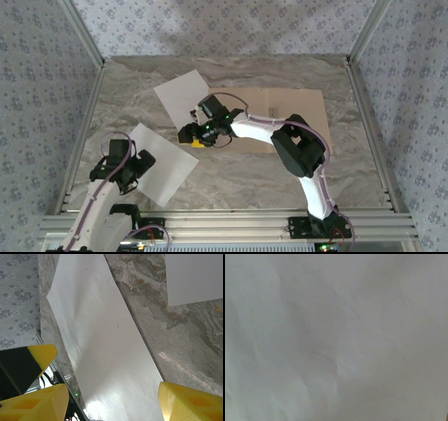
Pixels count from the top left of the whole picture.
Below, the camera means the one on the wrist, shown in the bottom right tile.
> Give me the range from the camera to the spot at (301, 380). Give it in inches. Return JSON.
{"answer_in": 5}
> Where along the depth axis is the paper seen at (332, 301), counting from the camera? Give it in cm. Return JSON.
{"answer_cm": 13}
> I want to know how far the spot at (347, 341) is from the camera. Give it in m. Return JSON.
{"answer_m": 0.13}
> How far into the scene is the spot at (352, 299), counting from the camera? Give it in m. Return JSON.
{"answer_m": 0.13}
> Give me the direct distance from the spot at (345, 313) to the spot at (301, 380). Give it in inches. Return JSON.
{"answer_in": 2}
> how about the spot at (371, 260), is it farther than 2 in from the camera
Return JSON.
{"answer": true}
